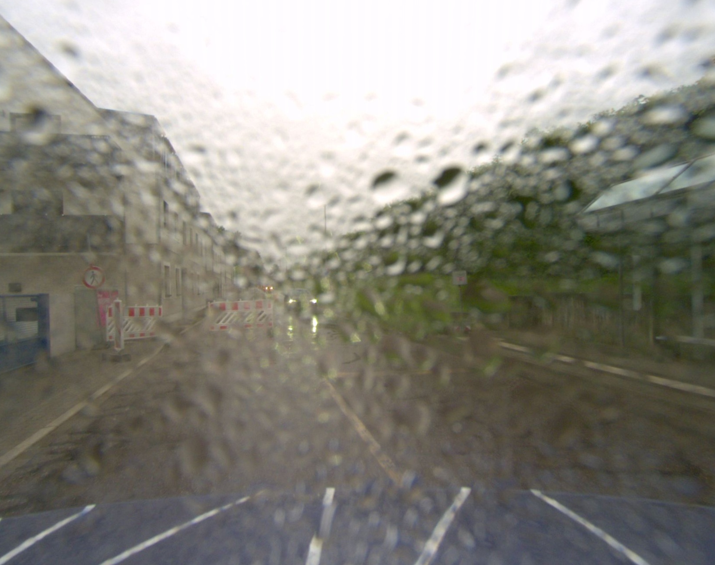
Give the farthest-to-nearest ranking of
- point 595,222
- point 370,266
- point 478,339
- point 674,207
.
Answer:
point 370,266, point 478,339, point 595,222, point 674,207

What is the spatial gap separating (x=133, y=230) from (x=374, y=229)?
1571cm

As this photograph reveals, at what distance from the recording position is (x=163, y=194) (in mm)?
16997

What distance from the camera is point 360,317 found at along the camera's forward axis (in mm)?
19378

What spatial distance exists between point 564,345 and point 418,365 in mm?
3848

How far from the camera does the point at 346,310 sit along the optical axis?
23.0 metres

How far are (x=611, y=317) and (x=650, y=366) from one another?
1.67 m

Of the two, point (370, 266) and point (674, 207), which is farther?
point (370, 266)

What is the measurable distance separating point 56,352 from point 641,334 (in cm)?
1272

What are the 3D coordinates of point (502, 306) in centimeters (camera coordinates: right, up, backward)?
(419, -70, -1204)

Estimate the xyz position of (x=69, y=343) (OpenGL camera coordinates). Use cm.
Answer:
(-735, -155, -971)

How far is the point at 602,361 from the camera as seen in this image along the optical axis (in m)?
7.96

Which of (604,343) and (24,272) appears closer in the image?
(604,343)

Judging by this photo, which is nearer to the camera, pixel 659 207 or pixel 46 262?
pixel 659 207

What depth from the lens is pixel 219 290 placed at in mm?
44805

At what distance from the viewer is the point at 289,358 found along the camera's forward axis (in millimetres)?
9175

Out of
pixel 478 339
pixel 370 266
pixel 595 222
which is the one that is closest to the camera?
pixel 595 222

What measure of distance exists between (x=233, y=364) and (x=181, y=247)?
1448 centimetres

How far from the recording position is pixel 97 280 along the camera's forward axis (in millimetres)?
9787

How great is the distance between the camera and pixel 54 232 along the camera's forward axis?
13.3 metres

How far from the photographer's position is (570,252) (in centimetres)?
1194

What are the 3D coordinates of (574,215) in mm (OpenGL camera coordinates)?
(5927, 1842, -11496)

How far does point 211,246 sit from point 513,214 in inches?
1167
